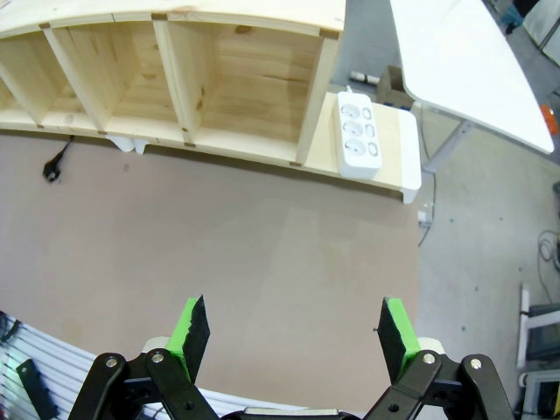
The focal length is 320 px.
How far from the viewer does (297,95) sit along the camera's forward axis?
588mm

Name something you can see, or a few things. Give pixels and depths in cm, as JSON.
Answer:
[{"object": "white power strip", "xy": [359, 133], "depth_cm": 54.6}]

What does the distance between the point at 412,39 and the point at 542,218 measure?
1811 millimetres

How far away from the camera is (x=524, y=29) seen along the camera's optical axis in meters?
2.84

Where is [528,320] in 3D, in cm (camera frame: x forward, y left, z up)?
(136.6, -143.3, -59.9)

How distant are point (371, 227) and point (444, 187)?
4.588 feet

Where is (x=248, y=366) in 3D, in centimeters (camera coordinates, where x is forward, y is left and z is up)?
(46.6, 5.1, -23.7)

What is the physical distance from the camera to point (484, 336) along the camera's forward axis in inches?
54.37

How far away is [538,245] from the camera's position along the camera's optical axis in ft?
5.38

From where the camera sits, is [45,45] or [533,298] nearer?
[45,45]

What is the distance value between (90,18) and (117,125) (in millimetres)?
263

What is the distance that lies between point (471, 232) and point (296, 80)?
1.53 meters

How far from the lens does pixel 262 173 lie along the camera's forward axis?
23.54 inches

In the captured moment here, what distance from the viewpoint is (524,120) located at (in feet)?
2.62

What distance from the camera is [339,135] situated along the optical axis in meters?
0.55

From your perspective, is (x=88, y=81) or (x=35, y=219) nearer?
(x=88, y=81)

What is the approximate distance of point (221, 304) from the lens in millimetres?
500

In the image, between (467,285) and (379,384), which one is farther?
(467,285)
